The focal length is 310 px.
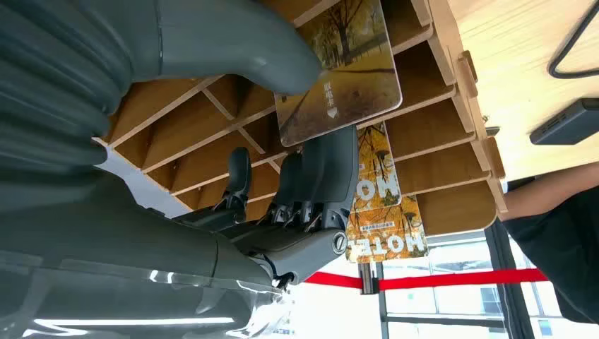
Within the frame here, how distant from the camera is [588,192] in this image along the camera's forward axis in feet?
1.978

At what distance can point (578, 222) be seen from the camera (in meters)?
0.618

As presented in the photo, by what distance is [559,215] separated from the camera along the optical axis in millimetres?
631

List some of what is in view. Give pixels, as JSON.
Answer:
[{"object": "card", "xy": [340, 67]}]

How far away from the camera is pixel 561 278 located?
60.6cm
